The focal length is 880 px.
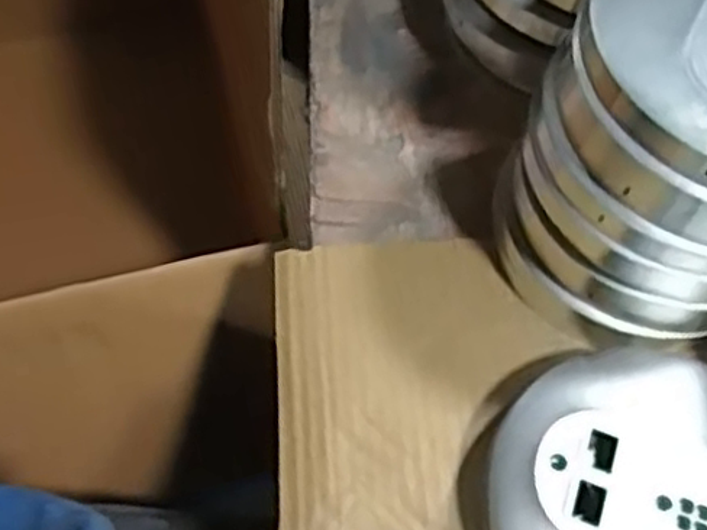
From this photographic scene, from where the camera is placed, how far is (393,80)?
1.685 ft

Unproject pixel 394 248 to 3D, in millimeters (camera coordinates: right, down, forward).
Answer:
(21, -10, 469)

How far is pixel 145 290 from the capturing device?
546mm

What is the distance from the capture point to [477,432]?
42.6 cm

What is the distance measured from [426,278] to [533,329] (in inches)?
2.32

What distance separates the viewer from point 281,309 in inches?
18.06

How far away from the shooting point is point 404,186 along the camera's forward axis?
484 millimetres

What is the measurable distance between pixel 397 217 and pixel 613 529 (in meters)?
0.185

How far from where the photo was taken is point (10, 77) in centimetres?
98.8

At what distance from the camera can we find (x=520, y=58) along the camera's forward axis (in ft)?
1.584

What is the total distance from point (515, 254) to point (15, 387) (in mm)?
327

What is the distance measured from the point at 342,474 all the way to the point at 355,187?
0.155 meters

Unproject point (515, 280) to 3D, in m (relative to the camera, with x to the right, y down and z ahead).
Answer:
(0.081, 0.007, 0.453)

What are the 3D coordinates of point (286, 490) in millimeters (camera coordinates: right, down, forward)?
(-32, 104, 418)

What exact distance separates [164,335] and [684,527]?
1.060 ft

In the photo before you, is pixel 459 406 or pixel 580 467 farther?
pixel 459 406

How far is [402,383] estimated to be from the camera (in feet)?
1.439

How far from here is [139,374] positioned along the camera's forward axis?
575 mm

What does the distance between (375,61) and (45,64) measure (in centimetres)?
60.7
